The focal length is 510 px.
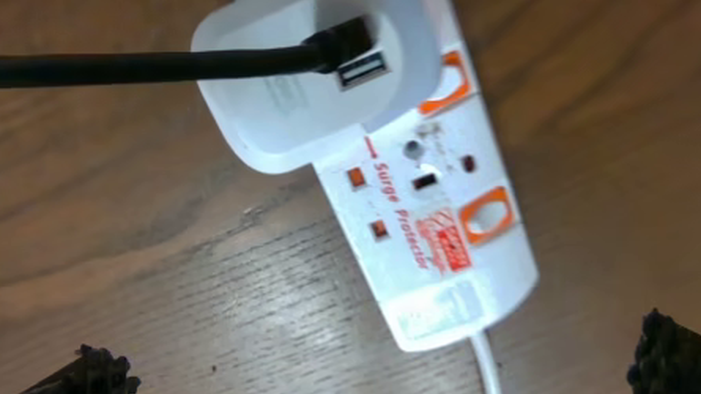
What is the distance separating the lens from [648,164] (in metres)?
0.214

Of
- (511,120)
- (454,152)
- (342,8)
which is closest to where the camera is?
(342,8)

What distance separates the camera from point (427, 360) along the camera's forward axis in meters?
0.247

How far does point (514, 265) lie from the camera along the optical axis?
0.204 m

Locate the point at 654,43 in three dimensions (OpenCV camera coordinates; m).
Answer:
(0.120, -0.061, 0.197)

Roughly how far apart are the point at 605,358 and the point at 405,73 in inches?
7.48

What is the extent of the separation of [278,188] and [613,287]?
160 millimetres

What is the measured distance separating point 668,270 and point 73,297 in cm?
27.2

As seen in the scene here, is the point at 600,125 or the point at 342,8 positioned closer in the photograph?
the point at 342,8

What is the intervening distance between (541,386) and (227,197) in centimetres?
17.8

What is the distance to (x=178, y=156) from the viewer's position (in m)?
0.210

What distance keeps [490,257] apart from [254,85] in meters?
0.114

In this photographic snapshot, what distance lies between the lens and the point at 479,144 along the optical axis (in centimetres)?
18.7

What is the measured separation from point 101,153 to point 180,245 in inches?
1.95

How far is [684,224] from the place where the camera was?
22.4 centimetres

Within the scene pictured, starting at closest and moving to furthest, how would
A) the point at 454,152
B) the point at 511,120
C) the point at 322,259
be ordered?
the point at 454,152
the point at 511,120
the point at 322,259

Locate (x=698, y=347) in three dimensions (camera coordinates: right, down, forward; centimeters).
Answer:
(5.2, 2.3, 7.5)

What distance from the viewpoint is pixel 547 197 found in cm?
21.8

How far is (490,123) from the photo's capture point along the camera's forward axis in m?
0.207

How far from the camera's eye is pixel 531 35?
19.5cm

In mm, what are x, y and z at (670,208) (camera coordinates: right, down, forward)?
(141, 5, 221)

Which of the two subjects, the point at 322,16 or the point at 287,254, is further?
the point at 287,254

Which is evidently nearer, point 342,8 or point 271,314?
point 342,8
